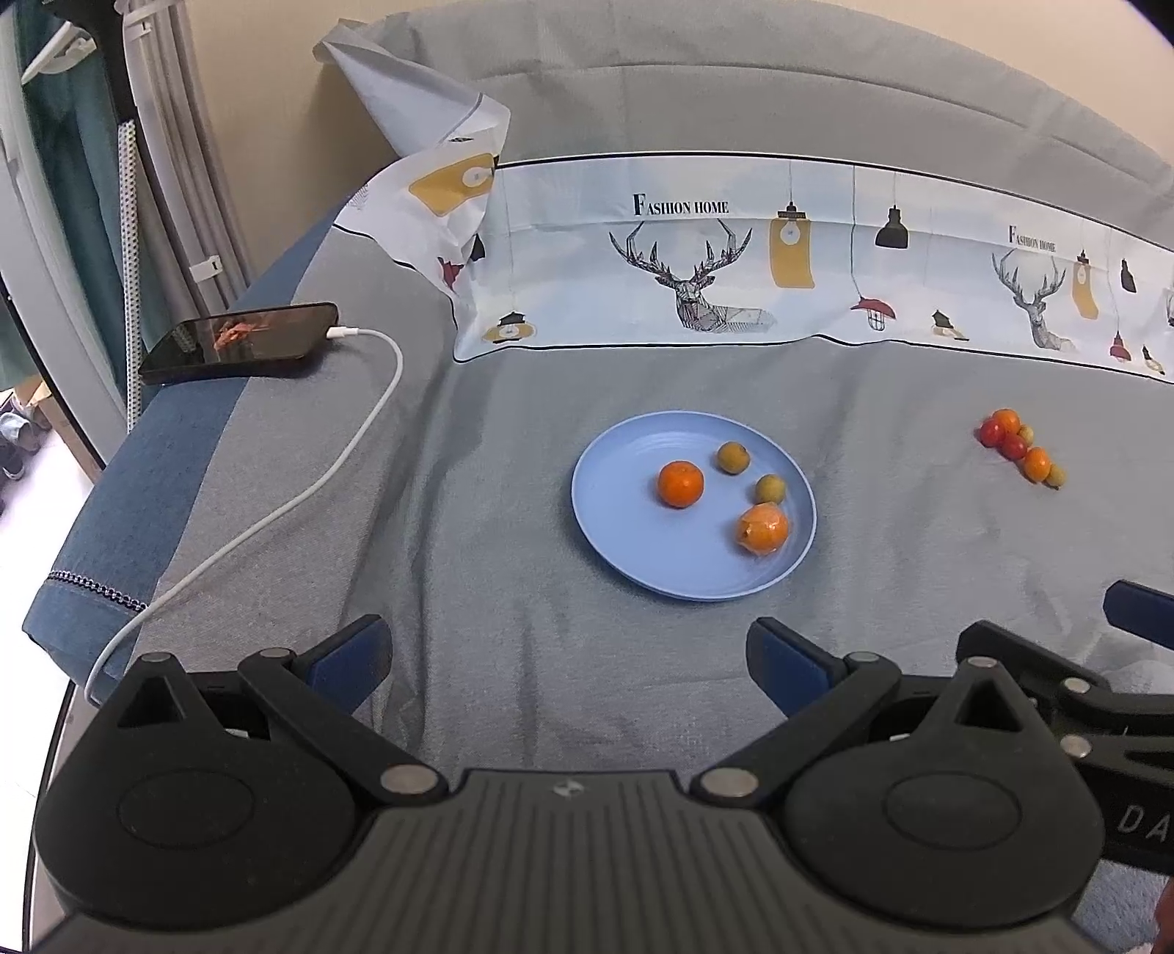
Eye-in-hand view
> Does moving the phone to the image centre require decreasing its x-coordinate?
no
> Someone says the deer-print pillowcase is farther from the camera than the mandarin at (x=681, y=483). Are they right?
yes
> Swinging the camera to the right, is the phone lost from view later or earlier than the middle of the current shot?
earlier
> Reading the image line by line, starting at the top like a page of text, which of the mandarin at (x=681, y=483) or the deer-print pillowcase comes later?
the mandarin
